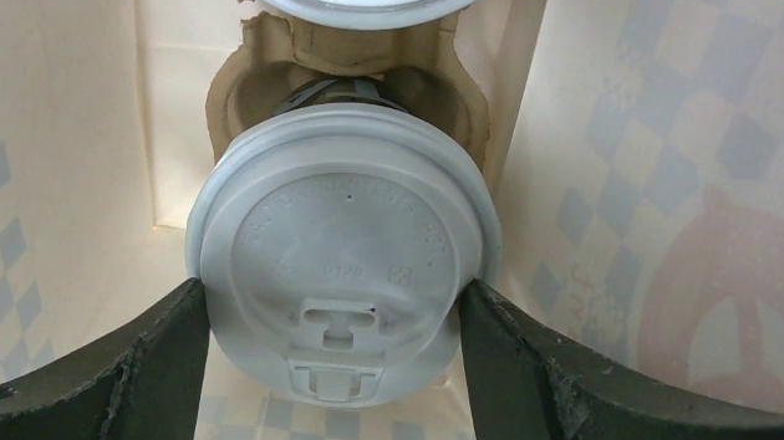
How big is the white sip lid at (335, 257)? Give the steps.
Real size ≈ 8.5 cm
Opposite edges: (268, 386), (410, 115)
Size in the image = √((410 − 268)² + (386 − 115)²) = 306 px
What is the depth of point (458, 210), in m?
0.131
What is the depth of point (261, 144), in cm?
13.3
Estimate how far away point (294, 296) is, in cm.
14.3
